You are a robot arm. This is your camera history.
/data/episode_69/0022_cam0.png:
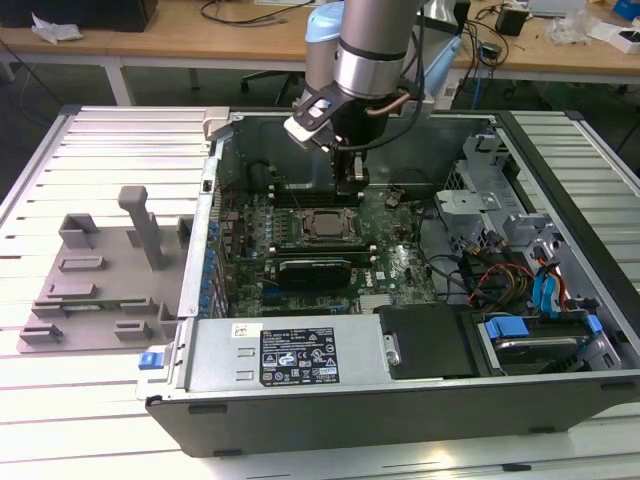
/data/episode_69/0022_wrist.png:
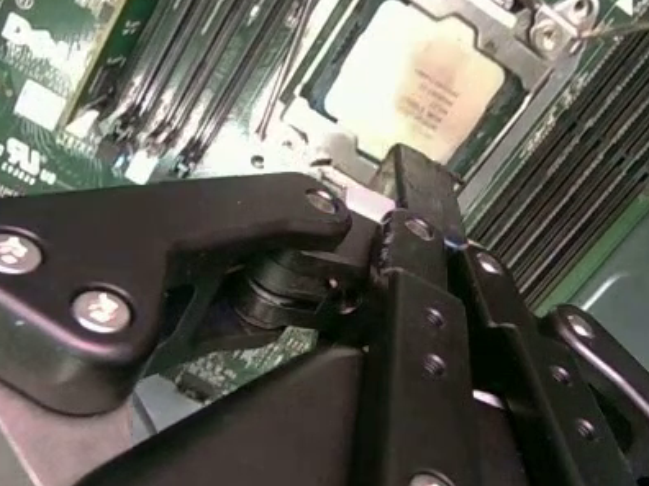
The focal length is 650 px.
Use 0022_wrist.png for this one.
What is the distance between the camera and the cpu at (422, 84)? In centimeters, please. 19.2 cm
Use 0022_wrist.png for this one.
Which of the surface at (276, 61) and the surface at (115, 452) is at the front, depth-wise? the surface at (115, 452)
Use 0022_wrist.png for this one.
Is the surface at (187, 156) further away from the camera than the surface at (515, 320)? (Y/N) Y
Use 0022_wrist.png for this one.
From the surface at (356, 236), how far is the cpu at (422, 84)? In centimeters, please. 8.6 cm
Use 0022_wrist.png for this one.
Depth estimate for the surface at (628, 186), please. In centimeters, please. 20.9 cm
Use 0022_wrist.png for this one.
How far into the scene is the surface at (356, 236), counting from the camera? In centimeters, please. 12.3 cm
